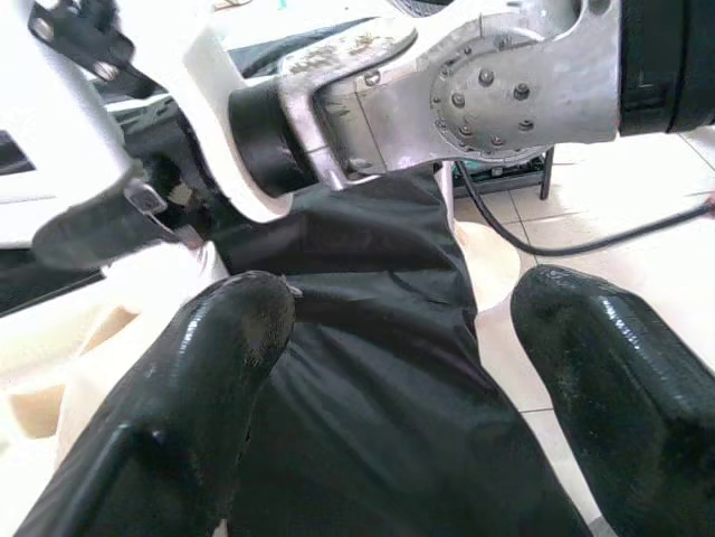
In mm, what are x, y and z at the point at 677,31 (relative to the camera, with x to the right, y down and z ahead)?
(80, -60, 114)

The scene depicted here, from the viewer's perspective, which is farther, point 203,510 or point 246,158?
point 246,158

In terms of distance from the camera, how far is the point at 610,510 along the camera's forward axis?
0.214 ft

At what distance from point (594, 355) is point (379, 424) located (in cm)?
20.9

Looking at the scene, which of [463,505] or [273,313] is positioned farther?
[463,505]

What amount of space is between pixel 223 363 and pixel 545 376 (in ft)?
0.198

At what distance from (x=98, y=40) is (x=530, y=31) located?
12.3 centimetres

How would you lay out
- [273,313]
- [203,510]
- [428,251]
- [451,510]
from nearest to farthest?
1. [203,510]
2. [273,313]
3. [451,510]
4. [428,251]

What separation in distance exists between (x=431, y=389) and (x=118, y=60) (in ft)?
0.748

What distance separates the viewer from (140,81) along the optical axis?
0.462 ft

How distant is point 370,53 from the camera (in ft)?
0.483

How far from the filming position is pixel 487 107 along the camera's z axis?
5.64 inches

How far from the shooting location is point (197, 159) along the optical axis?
0.158 m

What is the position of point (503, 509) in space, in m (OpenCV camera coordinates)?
(0.072, 0.125, 0.231)

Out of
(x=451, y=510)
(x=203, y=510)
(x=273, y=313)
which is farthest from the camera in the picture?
(x=451, y=510)

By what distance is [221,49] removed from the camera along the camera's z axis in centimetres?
15.6

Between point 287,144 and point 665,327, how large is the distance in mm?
127

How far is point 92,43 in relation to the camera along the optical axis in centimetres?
12.9

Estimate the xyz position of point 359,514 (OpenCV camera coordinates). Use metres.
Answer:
(-0.002, 0.127, 0.231)

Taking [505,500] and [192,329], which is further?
[505,500]

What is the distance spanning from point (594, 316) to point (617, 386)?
0.038 ft

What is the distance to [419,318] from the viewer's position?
11.89 inches

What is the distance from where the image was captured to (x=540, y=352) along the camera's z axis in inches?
3.55
